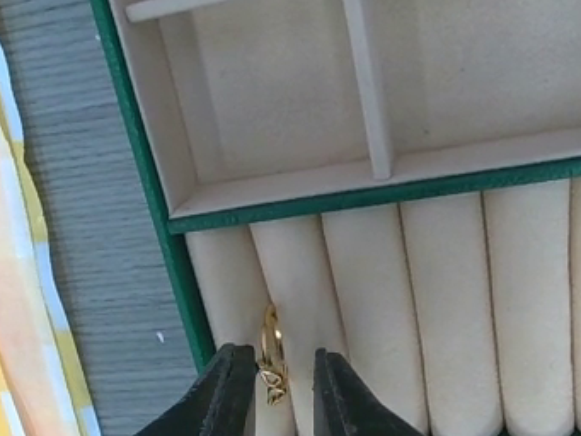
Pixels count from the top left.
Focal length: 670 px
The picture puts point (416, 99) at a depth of 0.146 m.
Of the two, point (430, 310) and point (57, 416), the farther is point (57, 416).
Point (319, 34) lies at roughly 0.147 m from the camera.
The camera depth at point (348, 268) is 0.150 m.
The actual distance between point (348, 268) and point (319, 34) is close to 0.051 m.
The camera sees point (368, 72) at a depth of 0.135 m.
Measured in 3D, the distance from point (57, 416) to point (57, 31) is 0.107 m.
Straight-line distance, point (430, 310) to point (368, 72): 0.054 m.
